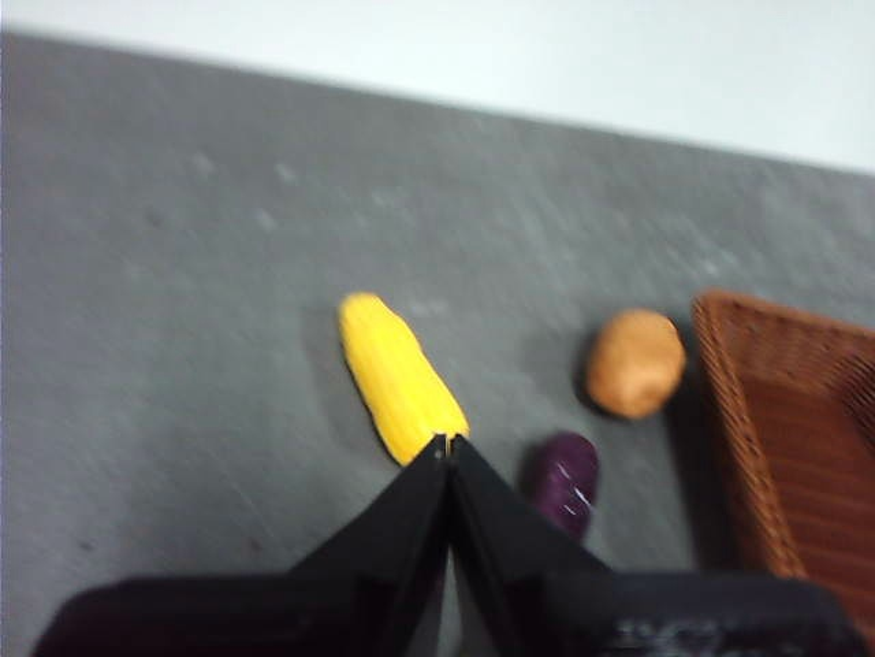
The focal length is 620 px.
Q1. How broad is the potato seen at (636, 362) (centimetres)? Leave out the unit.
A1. 5.9

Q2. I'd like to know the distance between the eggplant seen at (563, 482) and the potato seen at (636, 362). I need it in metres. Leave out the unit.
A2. 0.107

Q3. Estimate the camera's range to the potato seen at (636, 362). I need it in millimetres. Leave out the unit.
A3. 397

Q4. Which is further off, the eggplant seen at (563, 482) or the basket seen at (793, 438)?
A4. basket

